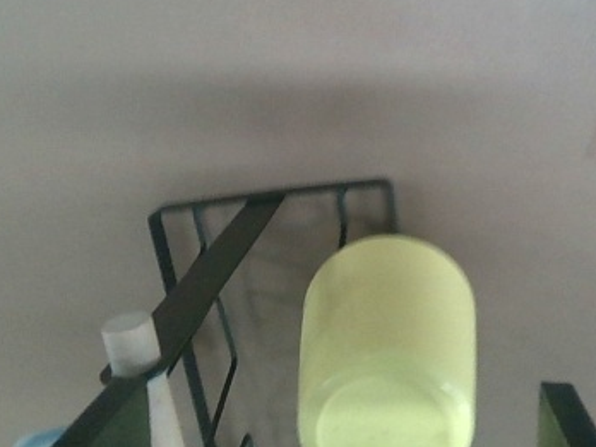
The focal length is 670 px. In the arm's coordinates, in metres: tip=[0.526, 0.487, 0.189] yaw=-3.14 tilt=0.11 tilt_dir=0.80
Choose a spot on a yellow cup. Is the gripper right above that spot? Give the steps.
Yellow cup: pixel (386, 382)
Going straight down, the gripper lands at: (381, 261)
Gap right in the picture ≈ 0.006 m
Gap up in the picture ≈ -0.021 m
Picture right, in the arm's axes = (cos(yaw), sin(yaw)) = (cos(-3.14), sin(-3.14)) = (-1.000, -0.002)
Picture up, in the arm's axes = (-sin(yaw), cos(yaw)) = (0.002, -1.000)
Move = gap right * picture right + gap up * picture up = 0.006 * (-1.000, -0.002) + (-0.021) * (0.002, -1.000) = (-0.006, 0.021) m
Goal = tip + move = (0.526, 0.487) + (-0.006, 0.021) = (0.520, 0.508) m
Length of the move = sqrt((-0.006)^2 + 0.021^2) = 0.022 m
Lined up (within 0.02 m)? 0.022 >= 0.02, so no
